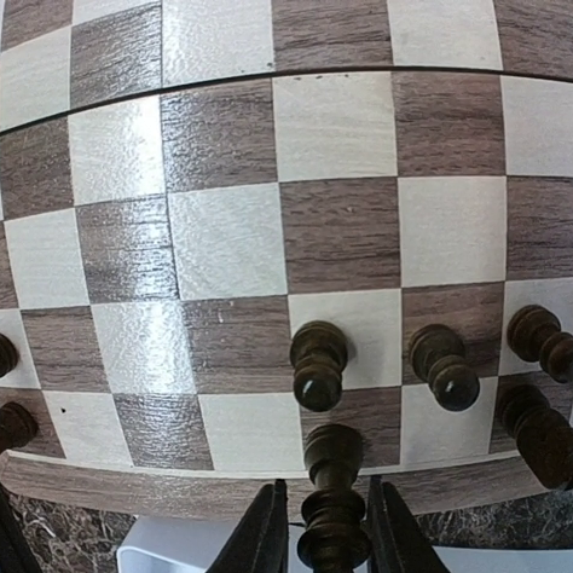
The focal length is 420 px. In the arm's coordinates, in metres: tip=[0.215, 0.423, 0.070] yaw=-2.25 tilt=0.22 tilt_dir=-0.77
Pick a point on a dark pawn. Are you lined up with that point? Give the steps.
Dark pawn: pixel (438, 349)
Going straight down, the gripper lands at: (327, 470)
Offset right in the picture ≈ 0.029 m
Offset up in the picture ≈ 0.034 m
Picture right, in the arm's axes = (cos(yaw), sin(yaw)) = (cos(-2.25), sin(-2.25)) = (-0.628, -0.778)
Picture up, in the arm's axes = (-sin(yaw), cos(yaw)) = (0.778, -0.628)
Move = offset right * picture right + offset up * picture up = 0.029 * (-0.628, -0.778) + 0.034 * (0.778, -0.628) = (0.008, -0.044) m
Target = tip + move = (0.215, 0.423) + (0.008, -0.044) = (0.223, 0.379) m
Length of the move = sqrt(0.008^2 + (-0.044)^2) = 0.045 m
Lined up (within 0.02 m)? 0.045 >= 0.02, so no
